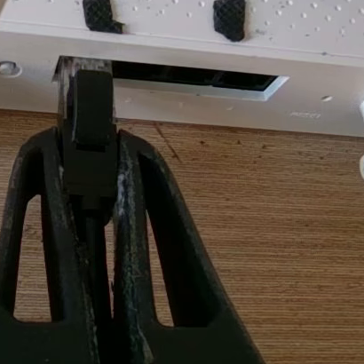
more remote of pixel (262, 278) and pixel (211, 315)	pixel (262, 278)
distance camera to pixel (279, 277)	6.5 inches
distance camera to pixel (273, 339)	6.2 inches
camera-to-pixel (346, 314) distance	6.6 inches
